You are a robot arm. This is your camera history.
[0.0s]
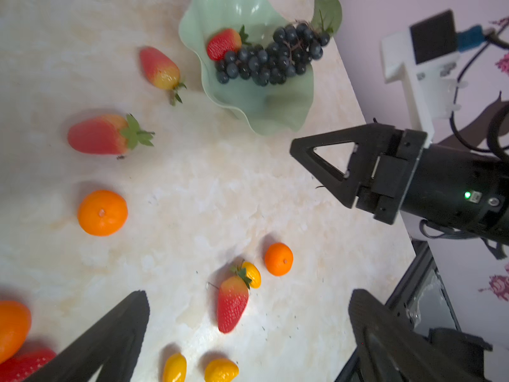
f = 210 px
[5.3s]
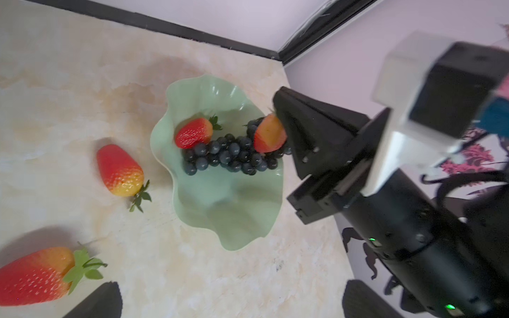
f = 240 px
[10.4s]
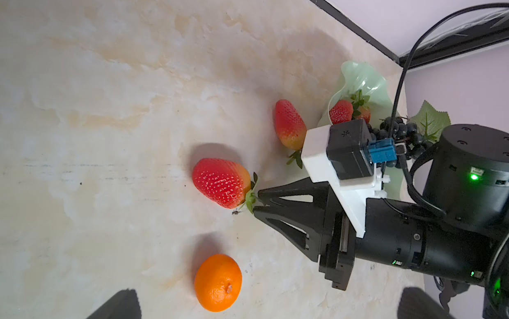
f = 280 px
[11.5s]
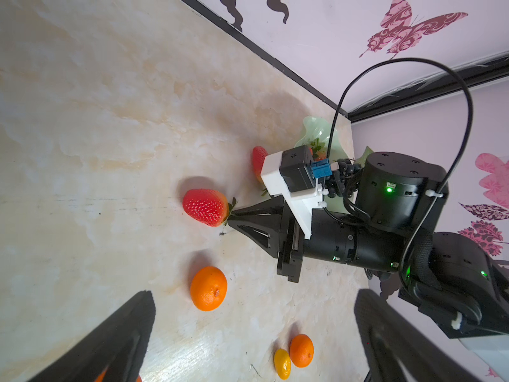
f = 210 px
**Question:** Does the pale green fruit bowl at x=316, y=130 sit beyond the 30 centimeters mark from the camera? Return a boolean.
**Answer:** True

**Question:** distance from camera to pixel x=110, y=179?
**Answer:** 20.1 centimeters.

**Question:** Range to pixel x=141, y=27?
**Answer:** 23.1 centimeters.

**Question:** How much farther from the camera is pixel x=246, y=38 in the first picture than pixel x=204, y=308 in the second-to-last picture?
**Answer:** 10.1 centimeters.

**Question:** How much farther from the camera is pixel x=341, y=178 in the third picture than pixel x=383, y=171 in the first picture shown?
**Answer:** 3.2 centimeters.

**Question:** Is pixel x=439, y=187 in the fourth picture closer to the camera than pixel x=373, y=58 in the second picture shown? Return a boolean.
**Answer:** True

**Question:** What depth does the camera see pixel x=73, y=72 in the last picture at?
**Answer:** 18.5 centimeters.

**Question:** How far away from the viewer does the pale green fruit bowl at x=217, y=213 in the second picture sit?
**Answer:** 34.0 centimeters.

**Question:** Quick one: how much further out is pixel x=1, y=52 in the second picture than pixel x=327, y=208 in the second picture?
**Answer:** 3.4 centimeters.

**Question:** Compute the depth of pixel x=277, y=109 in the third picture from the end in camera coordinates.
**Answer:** 22.9 centimeters.

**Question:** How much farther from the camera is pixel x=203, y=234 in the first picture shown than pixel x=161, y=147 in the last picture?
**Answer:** 4.4 centimeters.

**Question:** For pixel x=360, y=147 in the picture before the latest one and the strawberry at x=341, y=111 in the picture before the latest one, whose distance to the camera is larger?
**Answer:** The strawberry at x=341, y=111 in the picture before the latest one.

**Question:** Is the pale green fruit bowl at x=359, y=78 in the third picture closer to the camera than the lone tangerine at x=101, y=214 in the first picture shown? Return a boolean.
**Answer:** False

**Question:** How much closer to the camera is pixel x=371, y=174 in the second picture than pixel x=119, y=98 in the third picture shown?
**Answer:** 5.5 centimeters.

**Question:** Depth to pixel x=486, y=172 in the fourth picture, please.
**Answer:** 55.9 centimeters.

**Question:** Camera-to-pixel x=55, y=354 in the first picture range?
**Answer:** 19.1 centimeters.

